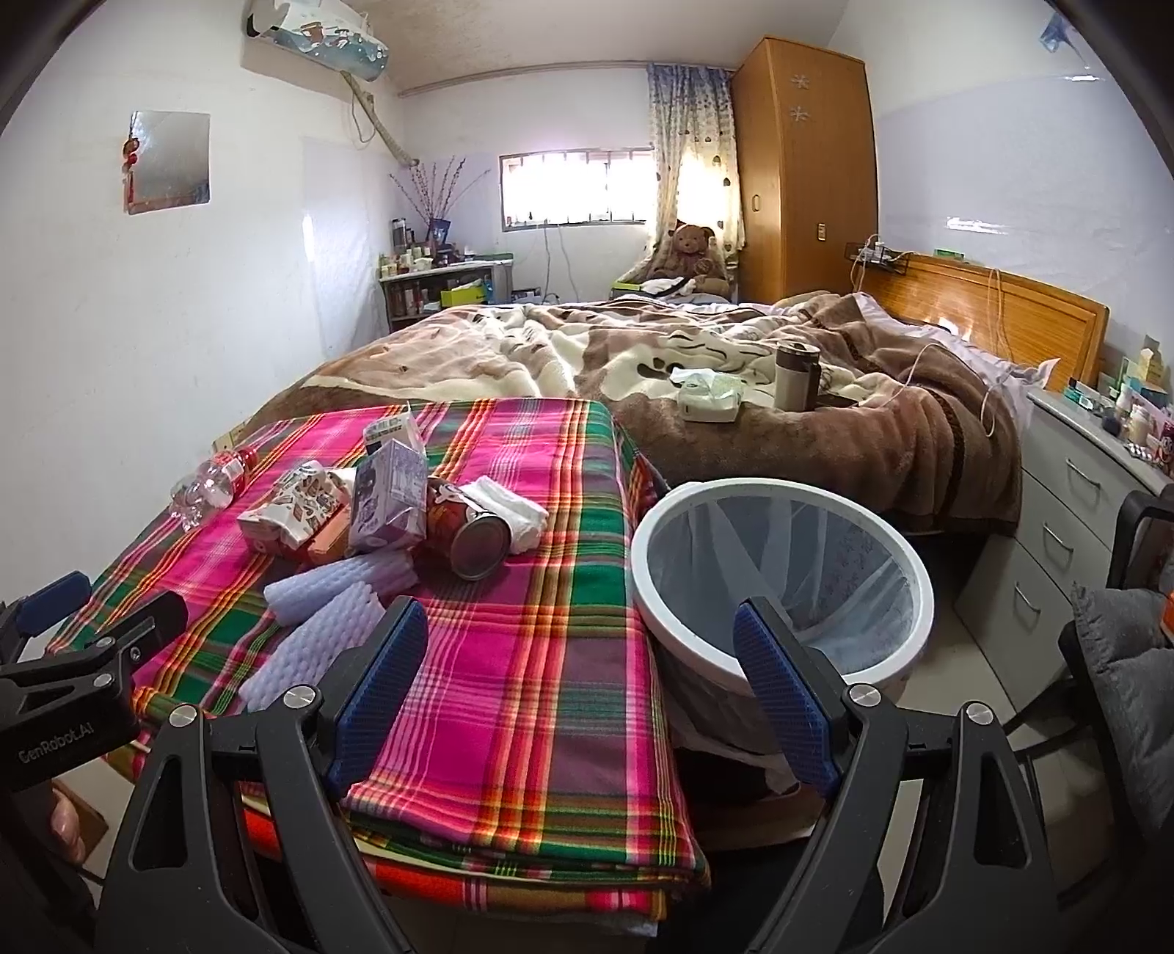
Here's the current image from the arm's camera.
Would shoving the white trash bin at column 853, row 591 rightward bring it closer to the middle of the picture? No
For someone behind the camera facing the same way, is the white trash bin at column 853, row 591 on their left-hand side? No
